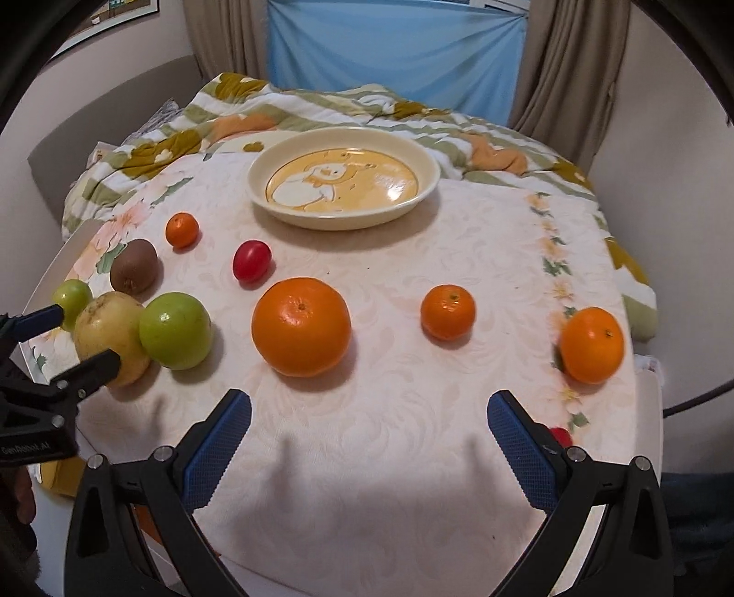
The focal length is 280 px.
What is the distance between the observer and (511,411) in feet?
0.289

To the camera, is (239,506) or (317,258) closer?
(239,506)

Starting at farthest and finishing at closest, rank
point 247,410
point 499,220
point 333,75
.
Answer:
point 333,75 > point 499,220 > point 247,410

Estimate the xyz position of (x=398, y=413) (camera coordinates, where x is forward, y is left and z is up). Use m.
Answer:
(0.162, -0.018, -0.060)

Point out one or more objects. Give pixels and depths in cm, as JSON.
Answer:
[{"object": "small mandarin", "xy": [448, 312], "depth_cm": 16.9}, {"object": "red cherry tomato", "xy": [252, 261], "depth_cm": 19.7}, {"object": "large orange", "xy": [301, 326], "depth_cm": 14.2}]

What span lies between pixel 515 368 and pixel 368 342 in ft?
0.349

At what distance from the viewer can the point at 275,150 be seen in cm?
28.0

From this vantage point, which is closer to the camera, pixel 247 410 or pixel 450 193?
pixel 247 410

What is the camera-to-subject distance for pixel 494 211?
273 millimetres

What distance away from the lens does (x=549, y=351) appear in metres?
0.186

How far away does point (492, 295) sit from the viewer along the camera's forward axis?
0.693ft

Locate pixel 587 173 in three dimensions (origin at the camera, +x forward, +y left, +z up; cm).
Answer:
(88.7, -102.4, 65.4)

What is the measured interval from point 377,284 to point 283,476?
14.8cm

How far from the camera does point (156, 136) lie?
27.25 inches

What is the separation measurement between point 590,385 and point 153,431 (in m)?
0.329

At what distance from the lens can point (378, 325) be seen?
0.194 metres

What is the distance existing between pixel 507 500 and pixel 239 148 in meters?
0.909

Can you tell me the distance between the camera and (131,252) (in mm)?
180
